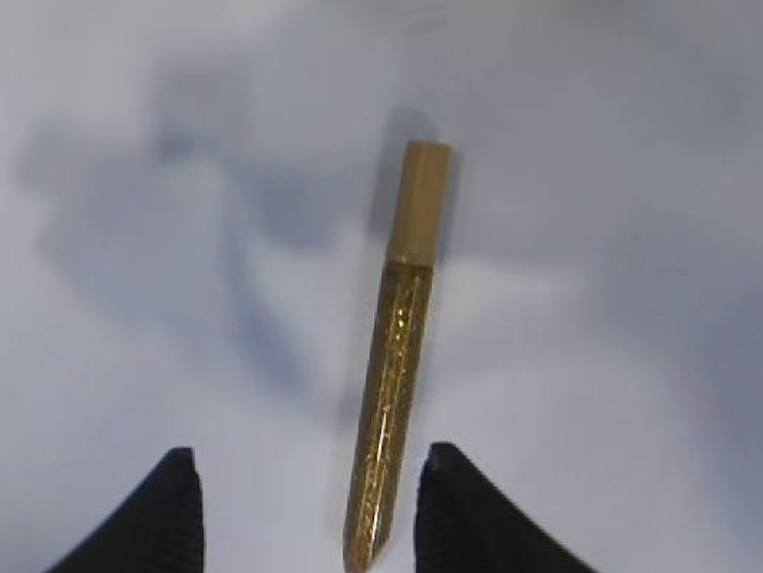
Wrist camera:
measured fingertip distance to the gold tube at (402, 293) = 8 cm
